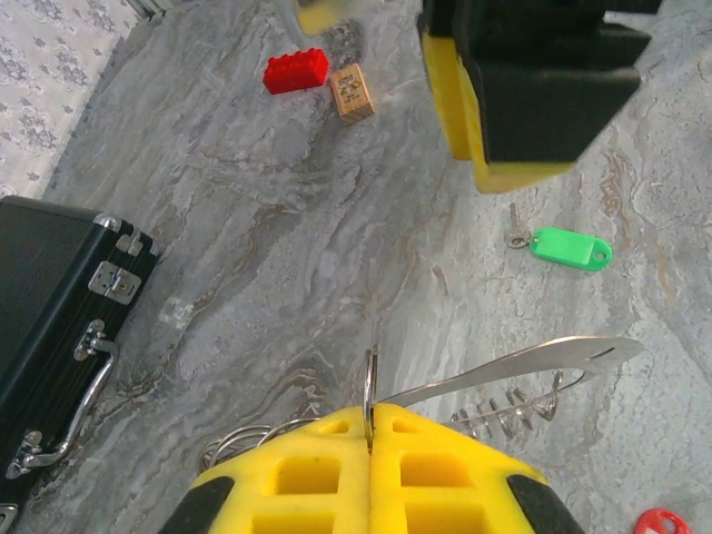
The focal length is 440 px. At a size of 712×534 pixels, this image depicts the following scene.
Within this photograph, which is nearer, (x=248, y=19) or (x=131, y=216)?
(x=131, y=216)

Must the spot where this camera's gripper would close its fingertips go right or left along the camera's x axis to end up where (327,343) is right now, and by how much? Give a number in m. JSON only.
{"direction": "left", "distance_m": 0.026}

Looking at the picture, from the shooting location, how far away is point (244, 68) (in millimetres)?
511

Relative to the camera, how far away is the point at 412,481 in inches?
2.85

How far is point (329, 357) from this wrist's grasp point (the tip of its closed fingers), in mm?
219

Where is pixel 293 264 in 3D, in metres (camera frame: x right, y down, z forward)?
(-0.056, -0.003, 0.357)

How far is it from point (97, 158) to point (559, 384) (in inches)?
22.74

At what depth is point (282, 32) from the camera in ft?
1.686

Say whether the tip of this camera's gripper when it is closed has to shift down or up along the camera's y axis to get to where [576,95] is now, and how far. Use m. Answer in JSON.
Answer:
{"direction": "up", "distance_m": 0.093}

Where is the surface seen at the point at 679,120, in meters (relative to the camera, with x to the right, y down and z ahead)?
(0.212, -0.098, 0.288)

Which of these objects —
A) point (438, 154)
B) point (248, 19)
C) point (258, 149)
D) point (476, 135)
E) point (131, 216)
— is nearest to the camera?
point (476, 135)

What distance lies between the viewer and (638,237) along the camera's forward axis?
26.6 cm

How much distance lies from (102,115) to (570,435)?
0.664 metres

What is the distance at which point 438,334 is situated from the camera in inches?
11.29

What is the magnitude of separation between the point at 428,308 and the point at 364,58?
10.99 inches

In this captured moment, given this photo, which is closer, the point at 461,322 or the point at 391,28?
the point at 461,322

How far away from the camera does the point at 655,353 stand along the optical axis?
23.6 cm

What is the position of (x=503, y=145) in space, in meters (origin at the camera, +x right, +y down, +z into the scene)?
(0.051, -0.044, 0.156)

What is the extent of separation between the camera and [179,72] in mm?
564

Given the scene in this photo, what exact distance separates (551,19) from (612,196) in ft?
0.610

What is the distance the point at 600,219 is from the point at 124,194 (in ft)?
1.563

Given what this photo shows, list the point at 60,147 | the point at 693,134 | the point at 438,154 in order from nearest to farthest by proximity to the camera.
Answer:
the point at 693,134 → the point at 438,154 → the point at 60,147

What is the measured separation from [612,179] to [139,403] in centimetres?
39.3

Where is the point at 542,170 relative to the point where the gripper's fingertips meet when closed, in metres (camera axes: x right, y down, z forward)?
(0.068, -0.072, 0.074)

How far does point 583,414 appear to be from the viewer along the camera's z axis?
0.778 ft

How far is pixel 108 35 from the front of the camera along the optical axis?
2.216 feet

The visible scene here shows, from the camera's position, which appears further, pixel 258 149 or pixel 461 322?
pixel 258 149
